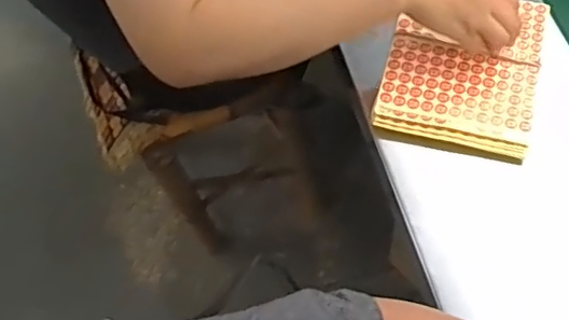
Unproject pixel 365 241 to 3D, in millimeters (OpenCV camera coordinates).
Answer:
(186, 187, 1358)

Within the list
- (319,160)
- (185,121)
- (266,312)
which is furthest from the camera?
(319,160)

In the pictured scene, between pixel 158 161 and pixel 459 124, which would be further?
pixel 158 161

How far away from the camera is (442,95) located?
23.76 inches

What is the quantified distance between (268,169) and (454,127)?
2.129 ft

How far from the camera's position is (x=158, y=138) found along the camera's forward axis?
0.943 metres

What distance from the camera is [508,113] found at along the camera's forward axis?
591mm

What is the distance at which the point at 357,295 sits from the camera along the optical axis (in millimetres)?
430

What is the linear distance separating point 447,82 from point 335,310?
12.19 inches

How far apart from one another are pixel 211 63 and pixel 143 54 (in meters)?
0.065

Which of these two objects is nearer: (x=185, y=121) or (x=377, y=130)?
(x=377, y=130)

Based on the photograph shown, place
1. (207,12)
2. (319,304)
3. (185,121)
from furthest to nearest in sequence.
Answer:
(185,121) > (207,12) > (319,304)

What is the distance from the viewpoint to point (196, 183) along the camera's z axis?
3.866 feet

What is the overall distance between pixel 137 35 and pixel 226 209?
32.84 inches

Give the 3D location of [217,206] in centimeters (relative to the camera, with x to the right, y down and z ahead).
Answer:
(-15.4, 10.8, 140.1)

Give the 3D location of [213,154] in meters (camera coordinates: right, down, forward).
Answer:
(-0.165, -0.011, 1.439)

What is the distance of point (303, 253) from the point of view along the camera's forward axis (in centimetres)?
139.8

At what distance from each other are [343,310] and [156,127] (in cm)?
59.7

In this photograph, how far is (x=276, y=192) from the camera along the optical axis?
54.80 inches

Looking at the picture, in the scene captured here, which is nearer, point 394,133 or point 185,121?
point 394,133

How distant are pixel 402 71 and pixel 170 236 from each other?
3.063ft

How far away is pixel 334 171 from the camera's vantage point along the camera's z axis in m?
1.375

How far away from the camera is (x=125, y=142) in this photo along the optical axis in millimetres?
960
